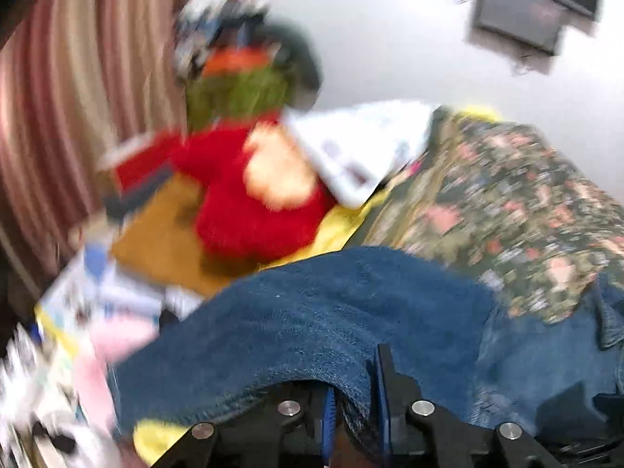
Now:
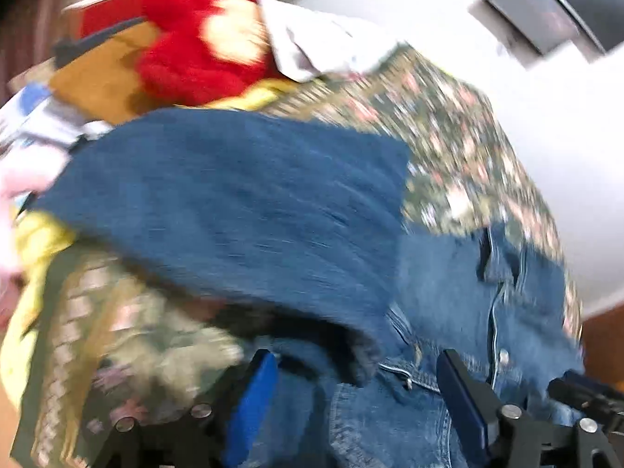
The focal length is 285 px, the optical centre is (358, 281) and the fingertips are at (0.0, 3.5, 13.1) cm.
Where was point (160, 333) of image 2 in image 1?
out of view
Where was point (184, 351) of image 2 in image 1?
out of view
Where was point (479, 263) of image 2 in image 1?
[595, 332]
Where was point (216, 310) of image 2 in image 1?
out of view
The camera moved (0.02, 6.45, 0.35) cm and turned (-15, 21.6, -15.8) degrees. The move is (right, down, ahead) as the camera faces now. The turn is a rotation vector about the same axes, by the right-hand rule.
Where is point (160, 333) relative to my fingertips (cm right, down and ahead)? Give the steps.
Same point in image 1: out of view, so can't triangulate
Depth by eye ≈ 11.8 cm
Right of the camera ≈ -10.1 cm
Down from the camera ≈ 2.6 cm
Offset = (right, down, depth) - fingertips = (-10.1, 2.6, 11.8) - (0.0, 3.5, 13.1) = (-10.1, -0.9, -1.3) cm
Between the fingers? no
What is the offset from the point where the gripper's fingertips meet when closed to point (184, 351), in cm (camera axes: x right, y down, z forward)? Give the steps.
Same point in image 1: out of view, so can't triangulate
Depth by eye ≈ 12.5 cm
Right of the camera ≈ -9.0 cm
Down from the camera ≈ 3.6 cm
Offset = (right, down, depth) - fingertips = (-9.0, 3.6, 12.5) - (0.0, 3.5, 13.1) = (-9.0, 0.1, -0.6) cm
Between the fingers? no
